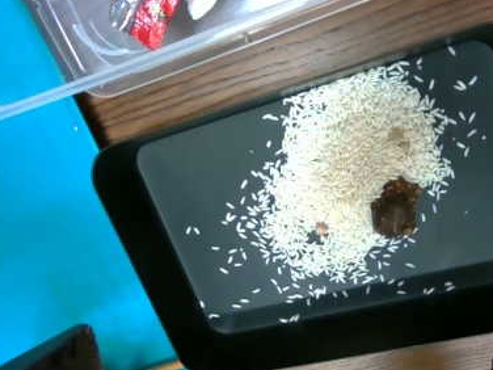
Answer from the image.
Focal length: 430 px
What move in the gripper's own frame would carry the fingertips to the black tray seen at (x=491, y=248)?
13.7 cm right; 8.8 cm down; 18.5 cm forward

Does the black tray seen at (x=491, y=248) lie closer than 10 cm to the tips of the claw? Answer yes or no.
no

